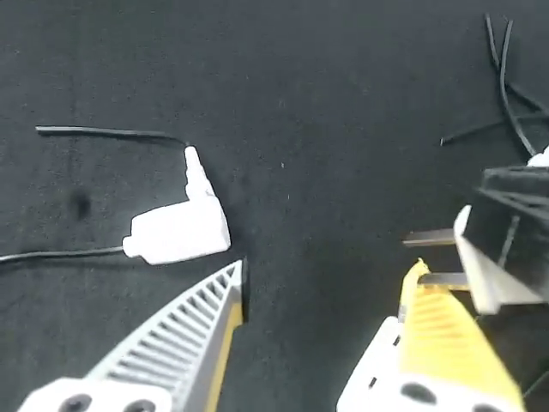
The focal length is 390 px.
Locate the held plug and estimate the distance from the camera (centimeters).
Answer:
(478,260), 10.1 centimeters

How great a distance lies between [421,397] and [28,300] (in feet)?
0.73

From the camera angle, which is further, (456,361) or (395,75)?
(395,75)

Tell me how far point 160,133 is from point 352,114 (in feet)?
0.45

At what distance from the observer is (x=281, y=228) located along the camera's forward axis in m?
0.24

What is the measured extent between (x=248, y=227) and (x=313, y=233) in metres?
0.04

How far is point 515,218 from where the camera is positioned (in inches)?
3.52

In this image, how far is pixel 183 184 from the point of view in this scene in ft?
0.84

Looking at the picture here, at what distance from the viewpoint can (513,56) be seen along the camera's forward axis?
0.30 metres

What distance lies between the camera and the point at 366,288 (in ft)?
0.70

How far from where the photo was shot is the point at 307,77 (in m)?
0.30

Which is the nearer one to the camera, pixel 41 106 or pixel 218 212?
pixel 218 212

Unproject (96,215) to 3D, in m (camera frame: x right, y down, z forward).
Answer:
(-0.107, 0.009, 0.248)

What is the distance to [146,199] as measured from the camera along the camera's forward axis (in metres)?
0.25

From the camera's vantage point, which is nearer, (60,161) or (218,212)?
(218,212)

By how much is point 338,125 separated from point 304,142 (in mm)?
28

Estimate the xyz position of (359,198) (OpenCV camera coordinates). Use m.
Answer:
(0.059, -0.001, 0.243)

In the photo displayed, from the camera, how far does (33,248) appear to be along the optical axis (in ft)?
0.79
